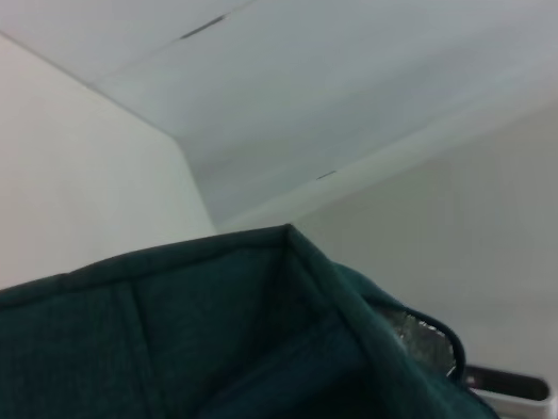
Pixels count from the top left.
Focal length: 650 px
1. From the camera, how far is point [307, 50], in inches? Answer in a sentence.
Along the camera's viewing axis, point [307, 50] is 27.1 inches out.
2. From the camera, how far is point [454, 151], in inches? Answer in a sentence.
Along the camera's viewing axis, point [454, 151] is 57.4 inches out.
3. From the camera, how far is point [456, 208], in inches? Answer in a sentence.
Along the camera's viewing axis, point [456, 208] is 57.5 inches out.
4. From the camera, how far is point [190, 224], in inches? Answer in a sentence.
Along the camera's viewing axis, point [190, 224] is 28.0 inches out.
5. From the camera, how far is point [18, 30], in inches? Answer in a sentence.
Along the camera's viewing axis, point [18, 30] is 19.2 inches out.
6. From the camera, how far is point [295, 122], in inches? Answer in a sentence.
Along the camera's viewing axis, point [295, 122] is 34.8 inches out.
